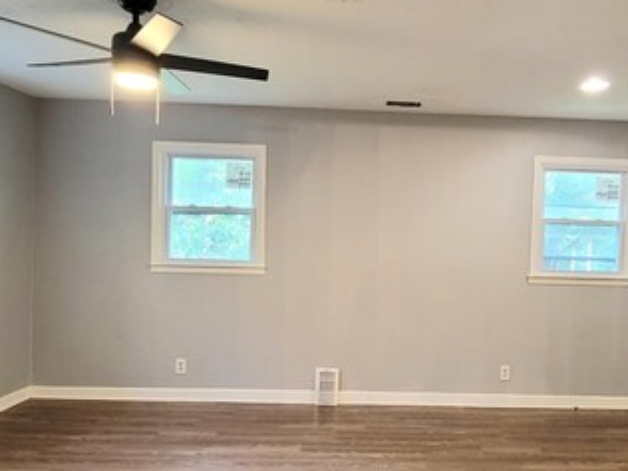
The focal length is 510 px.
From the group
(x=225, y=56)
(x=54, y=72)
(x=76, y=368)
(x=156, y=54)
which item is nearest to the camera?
(x=156, y=54)

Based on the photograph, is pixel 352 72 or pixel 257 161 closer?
pixel 352 72

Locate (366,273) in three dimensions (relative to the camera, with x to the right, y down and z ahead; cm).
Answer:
(49, 32, 432)

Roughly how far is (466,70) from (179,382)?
3337mm

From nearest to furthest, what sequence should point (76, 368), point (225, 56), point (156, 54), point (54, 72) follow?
point (156, 54) → point (225, 56) → point (54, 72) → point (76, 368)

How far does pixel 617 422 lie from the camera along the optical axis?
146 inches

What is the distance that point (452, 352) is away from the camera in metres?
4.22

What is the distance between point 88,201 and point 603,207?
4.31 metres

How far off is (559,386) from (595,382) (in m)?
0.32

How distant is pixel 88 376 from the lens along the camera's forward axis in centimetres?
459

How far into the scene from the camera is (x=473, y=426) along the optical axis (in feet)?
12.3

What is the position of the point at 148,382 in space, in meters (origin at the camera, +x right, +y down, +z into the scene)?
(-1.30, 1.22, 4.53)

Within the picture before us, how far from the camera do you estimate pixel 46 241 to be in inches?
183

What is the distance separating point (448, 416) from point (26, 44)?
3728mm

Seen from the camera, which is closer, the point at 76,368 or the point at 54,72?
the point at 54,72

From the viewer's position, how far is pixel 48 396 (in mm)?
4615

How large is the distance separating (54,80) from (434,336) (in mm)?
3423

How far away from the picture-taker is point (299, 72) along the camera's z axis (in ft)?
11.0

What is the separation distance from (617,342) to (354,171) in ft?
8.85

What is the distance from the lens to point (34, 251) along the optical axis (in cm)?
467

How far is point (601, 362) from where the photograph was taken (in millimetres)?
4050

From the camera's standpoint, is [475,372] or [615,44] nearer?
[615,44]

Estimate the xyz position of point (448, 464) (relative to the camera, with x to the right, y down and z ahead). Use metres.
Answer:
(0.87, 1.46, 3.13)
